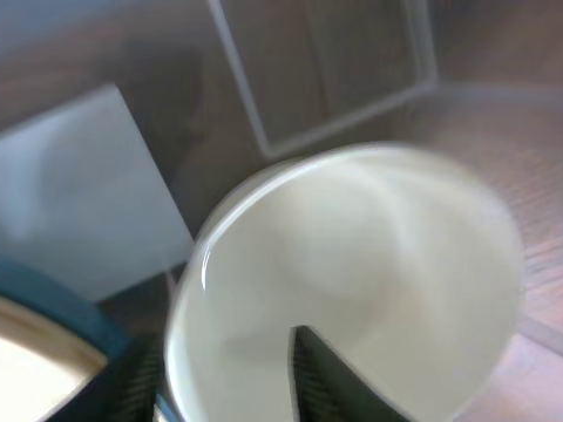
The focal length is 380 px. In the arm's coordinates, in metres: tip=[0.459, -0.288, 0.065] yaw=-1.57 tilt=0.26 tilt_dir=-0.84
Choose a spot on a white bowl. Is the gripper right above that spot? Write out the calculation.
White bowl: pixel (359, 245)
Spot straight below the gripper: (197, 257)
Offset right in the picture ≈ 0.069 m
Offset up in the picture ≈ 0.001 m
Picture right, in the arm's axes = (cos(yaw), sin(yaw)) = (cos(-1.57), sin(-1.57)) = (0.001, -1.000)
Picture up, in the arm's axes = (-sin(yaw), cos(yaw)) = (1.000, 0.001)
Move = offset right × picture right + offset up × picture up = 0.069 × (0.001, -1.000) + 0.001 × (1.000, 0.001) = (0.001, -0.069) m
Goal = tip + move = (0.459, -0.288) + (0.001, -0.069) = (0.460, -0.357) m
Distance to move = √(0.001² + (-0.069)²) = 0.069 m
Lined up (within 0.02 m)? 0.069 ≥ 0.02, so no
